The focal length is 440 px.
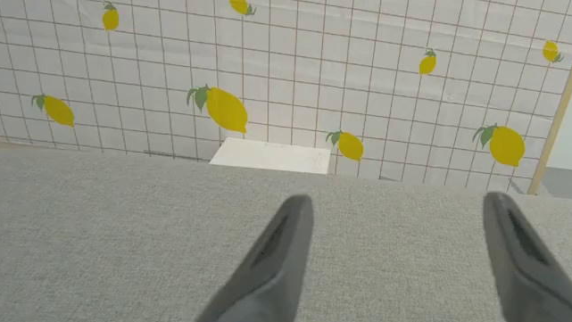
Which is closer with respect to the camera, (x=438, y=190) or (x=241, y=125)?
(x=438, y=190)

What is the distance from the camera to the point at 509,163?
0.888 metres

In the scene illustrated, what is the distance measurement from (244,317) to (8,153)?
468 millimetres

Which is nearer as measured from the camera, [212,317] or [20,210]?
[212,317]

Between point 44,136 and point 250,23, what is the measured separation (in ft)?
1.744

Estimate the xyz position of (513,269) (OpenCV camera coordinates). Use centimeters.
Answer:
(4.3, 2.1, 7.6)

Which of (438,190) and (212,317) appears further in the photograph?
(438,190)

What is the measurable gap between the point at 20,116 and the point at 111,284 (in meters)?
0.897

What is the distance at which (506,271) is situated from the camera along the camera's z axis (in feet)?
0.262

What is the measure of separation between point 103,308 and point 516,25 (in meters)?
0.802

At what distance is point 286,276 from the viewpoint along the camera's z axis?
0.088m

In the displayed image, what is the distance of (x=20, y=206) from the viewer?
36.6 centimetres

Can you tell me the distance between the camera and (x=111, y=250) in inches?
12.31

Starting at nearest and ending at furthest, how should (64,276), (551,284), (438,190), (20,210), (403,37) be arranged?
1. (551,284)
2. (64,276)
3. (20,210)
4. (438,190)
5. (403,37)

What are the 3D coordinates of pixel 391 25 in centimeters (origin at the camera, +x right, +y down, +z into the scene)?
(19.7, -25.8, 80.4)

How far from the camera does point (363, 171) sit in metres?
0.949

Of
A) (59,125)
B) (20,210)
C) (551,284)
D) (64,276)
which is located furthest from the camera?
(59,125)

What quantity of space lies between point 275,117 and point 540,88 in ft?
1.804

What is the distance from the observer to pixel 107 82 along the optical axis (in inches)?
38.01

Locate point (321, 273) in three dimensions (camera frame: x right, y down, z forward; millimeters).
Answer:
(24, 74, 288)

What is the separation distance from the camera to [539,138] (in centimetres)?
84.9

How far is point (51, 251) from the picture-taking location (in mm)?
313

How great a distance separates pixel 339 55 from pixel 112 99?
47.6 centimetres
